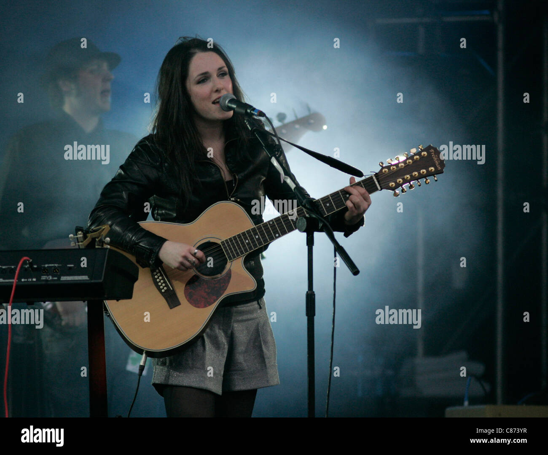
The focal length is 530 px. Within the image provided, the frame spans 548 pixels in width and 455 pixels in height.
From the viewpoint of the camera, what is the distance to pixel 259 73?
10.9ft

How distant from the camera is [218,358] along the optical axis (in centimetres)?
182

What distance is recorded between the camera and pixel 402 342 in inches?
130

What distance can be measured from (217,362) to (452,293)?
2014mm

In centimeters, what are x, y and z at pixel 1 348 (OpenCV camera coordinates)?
(-164, 73, 321)

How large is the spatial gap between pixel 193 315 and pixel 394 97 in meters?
2.14

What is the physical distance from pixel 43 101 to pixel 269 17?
147cm

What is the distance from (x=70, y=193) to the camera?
10.7ft

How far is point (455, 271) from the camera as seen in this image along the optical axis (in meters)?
3.35

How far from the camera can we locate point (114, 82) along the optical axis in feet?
10.7

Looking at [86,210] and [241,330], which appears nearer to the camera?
[241,330]

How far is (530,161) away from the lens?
3.30 meters

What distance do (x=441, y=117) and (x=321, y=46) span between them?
2.86 ft

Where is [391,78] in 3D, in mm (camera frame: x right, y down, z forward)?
(742, -939, 3354)

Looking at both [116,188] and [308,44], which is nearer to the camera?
[116,188]

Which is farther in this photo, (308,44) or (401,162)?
(308,44)

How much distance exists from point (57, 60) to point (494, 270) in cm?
298

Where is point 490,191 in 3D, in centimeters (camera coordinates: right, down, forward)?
(135, -23, 333)

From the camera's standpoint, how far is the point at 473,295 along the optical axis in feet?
10.9

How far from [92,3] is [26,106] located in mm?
737

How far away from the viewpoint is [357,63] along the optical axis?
334cm
